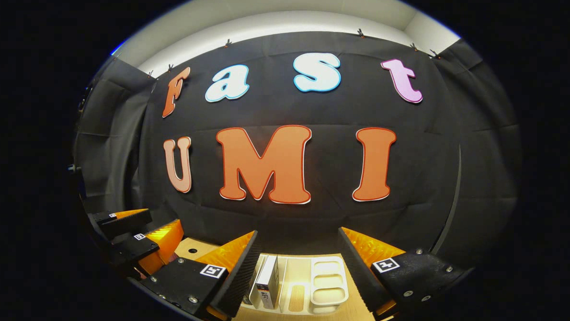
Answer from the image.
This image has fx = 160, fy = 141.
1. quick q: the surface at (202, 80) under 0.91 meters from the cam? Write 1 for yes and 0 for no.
1
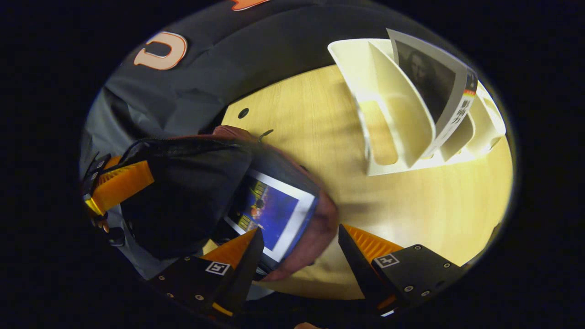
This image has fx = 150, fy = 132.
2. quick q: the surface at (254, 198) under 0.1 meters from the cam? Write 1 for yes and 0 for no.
0
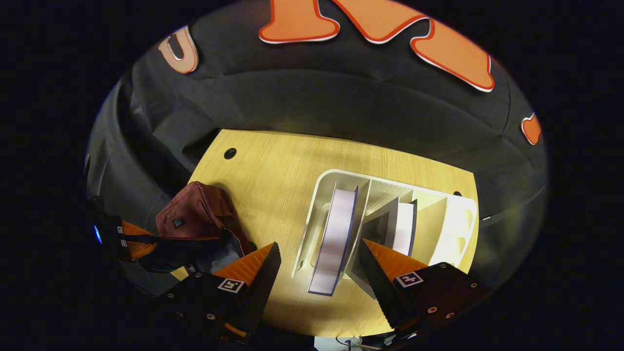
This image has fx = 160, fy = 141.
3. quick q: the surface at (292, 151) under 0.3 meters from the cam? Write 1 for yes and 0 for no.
0
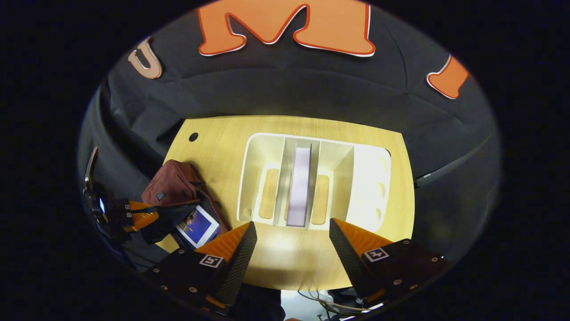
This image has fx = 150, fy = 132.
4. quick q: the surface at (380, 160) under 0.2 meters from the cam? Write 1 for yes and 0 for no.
0
